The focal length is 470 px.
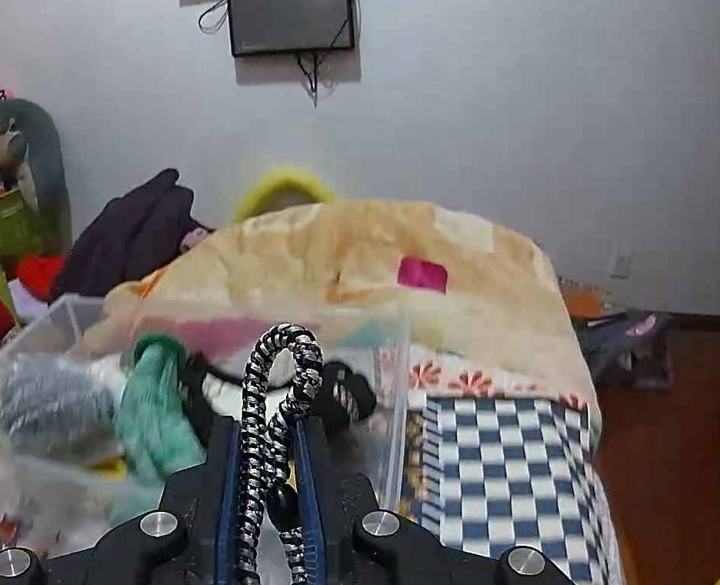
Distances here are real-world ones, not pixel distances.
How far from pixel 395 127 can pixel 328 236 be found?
32.66 inches

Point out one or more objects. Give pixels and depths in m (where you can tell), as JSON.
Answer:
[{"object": "clear plastic bin", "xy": [197, 341]}, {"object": "peach blanket", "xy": [399, 252], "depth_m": 0.828}]

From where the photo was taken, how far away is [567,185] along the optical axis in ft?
5.156

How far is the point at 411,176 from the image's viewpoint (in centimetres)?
159.4

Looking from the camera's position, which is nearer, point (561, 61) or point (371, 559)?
point (371, 559)

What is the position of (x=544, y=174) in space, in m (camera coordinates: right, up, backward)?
(0.663, 0.412, -1.562)

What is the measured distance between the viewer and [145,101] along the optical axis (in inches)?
58.68

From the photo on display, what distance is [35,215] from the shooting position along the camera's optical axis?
1.480 metres

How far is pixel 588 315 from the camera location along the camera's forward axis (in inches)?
54.81

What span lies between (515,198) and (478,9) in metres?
0.658

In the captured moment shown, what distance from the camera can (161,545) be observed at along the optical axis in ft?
0.217

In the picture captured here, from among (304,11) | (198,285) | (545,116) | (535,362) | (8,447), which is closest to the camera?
(8,447)

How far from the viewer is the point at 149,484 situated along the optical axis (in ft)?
0.654

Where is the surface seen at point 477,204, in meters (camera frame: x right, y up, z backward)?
(0.418, 0.306, -1.622)

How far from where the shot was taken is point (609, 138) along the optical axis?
1.483 metres

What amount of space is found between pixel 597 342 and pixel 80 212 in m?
1.952

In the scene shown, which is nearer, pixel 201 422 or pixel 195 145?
pixel 201 422

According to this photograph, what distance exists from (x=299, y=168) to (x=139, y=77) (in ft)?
2.223
